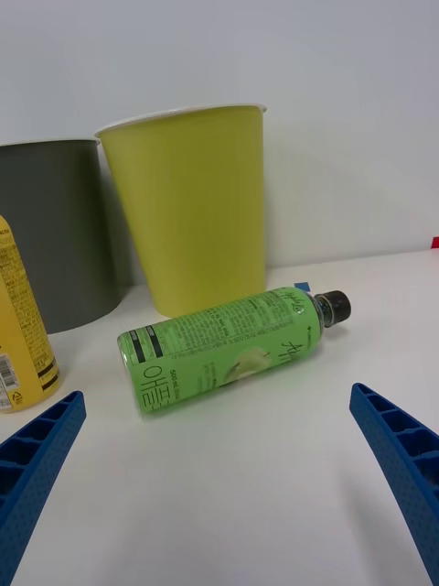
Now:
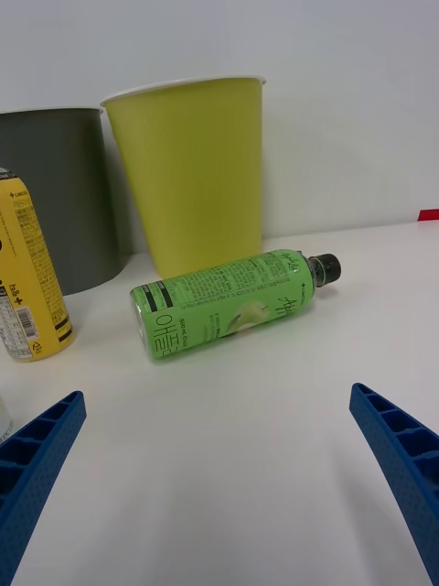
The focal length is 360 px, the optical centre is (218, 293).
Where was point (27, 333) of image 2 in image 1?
[7, 382]
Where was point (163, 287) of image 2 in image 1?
[152, 334]
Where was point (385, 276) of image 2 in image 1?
[399, 312]
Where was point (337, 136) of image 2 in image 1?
[343, 163]
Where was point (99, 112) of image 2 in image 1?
[95, 143]
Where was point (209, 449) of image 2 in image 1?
[199, 537]
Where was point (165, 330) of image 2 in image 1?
[154, 383]
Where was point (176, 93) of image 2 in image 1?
[171, 124]
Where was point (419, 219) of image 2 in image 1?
[432, 246]
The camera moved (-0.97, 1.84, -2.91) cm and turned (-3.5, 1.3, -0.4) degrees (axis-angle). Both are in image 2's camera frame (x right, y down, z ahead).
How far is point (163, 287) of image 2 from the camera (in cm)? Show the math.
In image 1: (152, 334)
Lens distortion: small
Corrected for the turn = (152, 334) rotated by (3.5, -1.3, 0.4) degrees = (144, 311)
Parallax in y = 311 - 287 = 24 px
Pixels from centre = 311 - 293 = 18 px
Depth = (focal length × move down - pixels from centre × move ahead) / parallax = (360 × 1.84 - 18 × (-2.91)) / 24 = (662.4 - (-52.38)) / 24 = 714.78 / 24 = 29.8 cm
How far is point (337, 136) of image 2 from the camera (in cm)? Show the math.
In image 1: (343, 163)
Lens distortion: small
Corrected for the turn = (343, 163) rotated by (3.5, -1.3, 0.4) degrees = (338, 140)
Parallax in y = 140 - 136 = 4 px, too small to triangulate
Estimated depth ≈ 55.2 cm
